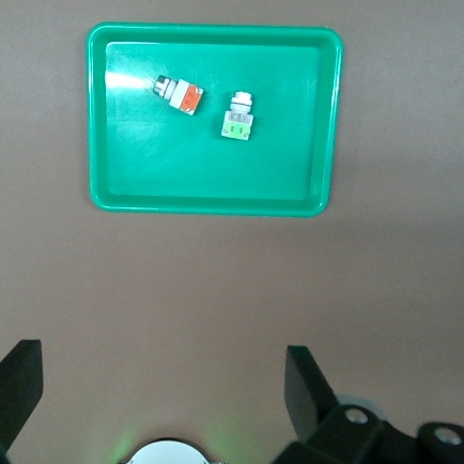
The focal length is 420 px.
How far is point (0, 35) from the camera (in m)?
0.561
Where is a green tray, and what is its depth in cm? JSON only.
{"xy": [159, 159], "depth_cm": 59.9}
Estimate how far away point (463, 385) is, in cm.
67.5
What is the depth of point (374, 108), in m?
0.578
